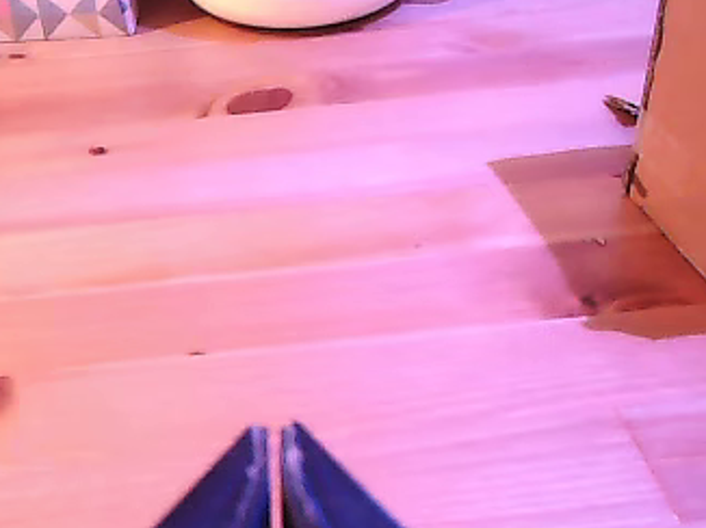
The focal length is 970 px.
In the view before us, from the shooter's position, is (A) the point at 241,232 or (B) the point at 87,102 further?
(B) the point at 87,102

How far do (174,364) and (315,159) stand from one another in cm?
14.7

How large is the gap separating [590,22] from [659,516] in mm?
345

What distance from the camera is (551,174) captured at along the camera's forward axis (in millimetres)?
425

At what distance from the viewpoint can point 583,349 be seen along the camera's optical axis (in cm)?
33.8

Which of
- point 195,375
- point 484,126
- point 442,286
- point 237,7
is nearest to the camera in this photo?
point 195,375

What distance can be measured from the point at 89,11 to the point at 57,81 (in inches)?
2.90

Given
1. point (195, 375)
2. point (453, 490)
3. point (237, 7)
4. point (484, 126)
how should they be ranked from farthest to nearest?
point (237, 7)
point (484, 126)
point (195, 375)
point (453, 490)

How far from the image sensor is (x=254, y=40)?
556 millimetres

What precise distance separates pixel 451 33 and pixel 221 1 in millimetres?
134

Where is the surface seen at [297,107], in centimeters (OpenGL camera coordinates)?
(-2.8, 7.9, -48.9)

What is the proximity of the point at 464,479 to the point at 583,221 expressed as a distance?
0.144 meters

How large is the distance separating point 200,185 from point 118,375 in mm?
126

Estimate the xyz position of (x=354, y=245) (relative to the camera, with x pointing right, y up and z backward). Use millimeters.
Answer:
(0, 7, -392)

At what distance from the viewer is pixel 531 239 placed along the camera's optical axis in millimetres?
389

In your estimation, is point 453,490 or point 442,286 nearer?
point 453,490

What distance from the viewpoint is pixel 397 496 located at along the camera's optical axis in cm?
29.0

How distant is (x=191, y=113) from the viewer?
0.488 meters

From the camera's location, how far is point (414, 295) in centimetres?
36.4

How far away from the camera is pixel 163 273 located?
0.379 m

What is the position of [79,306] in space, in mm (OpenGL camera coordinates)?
(-104, -16, -363)

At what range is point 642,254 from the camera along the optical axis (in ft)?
1.249

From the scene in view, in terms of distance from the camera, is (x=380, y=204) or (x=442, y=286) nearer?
(x=442, y=286)
